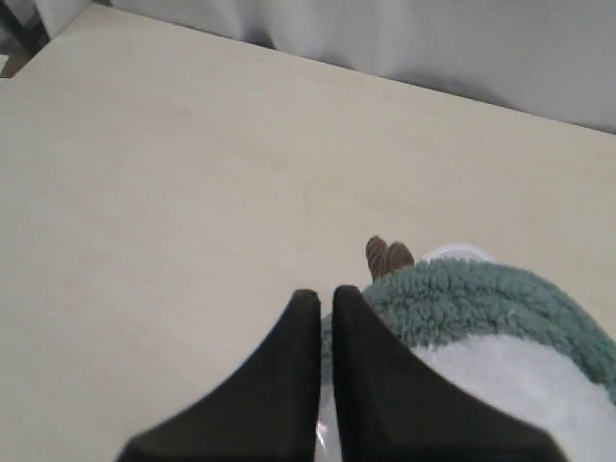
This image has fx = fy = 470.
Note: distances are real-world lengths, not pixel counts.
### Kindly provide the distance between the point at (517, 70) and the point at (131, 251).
They're about 38.2 cm apart.

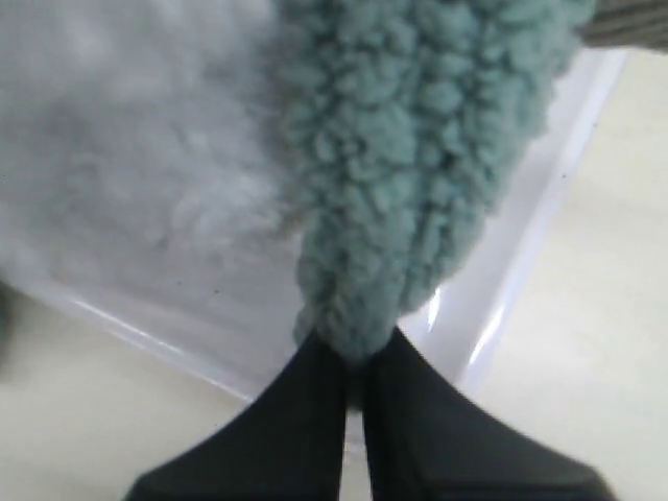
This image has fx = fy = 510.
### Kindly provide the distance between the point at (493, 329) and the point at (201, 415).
They're about 9.8 cm apart.

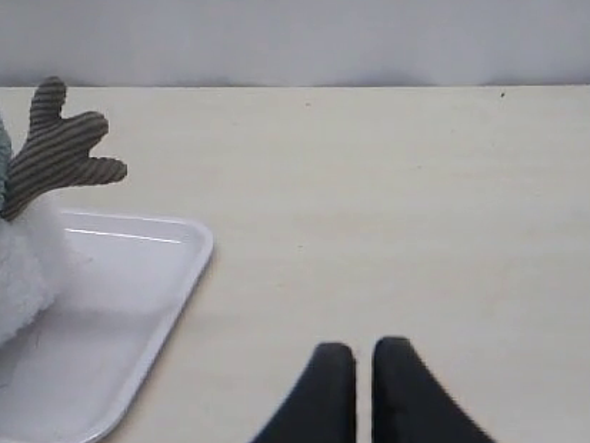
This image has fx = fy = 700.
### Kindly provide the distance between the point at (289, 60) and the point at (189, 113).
They're about 11.6 cm apart.

